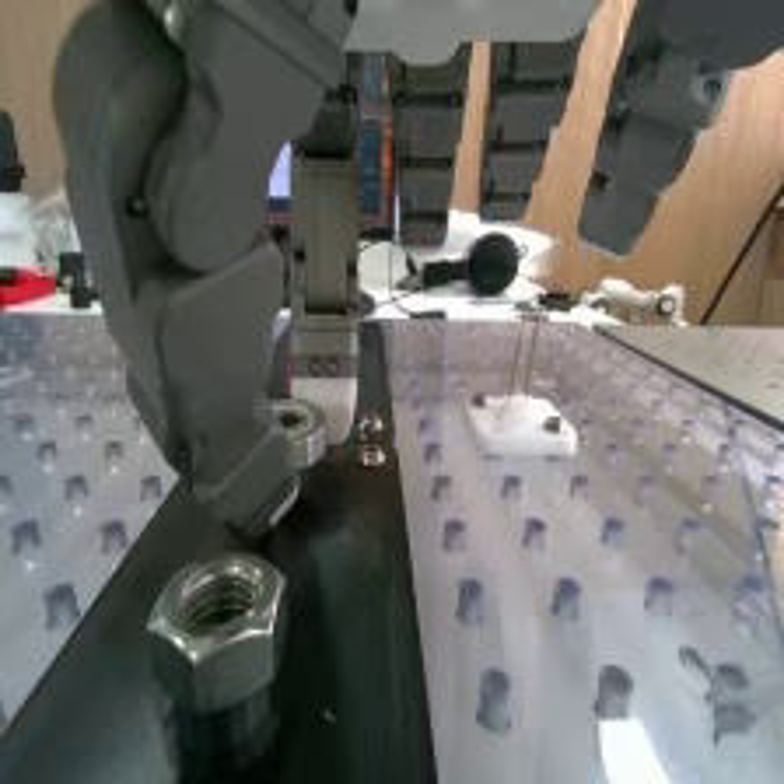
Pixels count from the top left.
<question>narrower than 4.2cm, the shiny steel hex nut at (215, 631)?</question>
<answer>yes</answer>
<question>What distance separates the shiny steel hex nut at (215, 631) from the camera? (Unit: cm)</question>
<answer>From where the picture was taken, the shiny steel hex nut at (215, 631) is about 6.7cm away.</answer>
